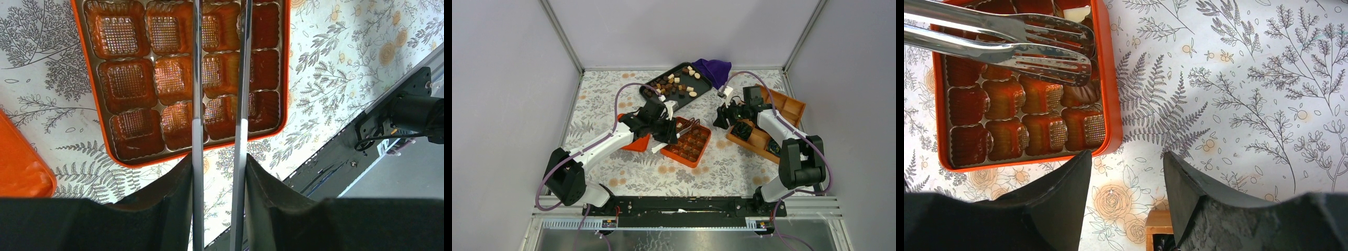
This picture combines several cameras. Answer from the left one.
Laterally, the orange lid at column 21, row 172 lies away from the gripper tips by 188 millimeters to the left.
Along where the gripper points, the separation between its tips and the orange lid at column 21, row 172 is 21 millimeters.
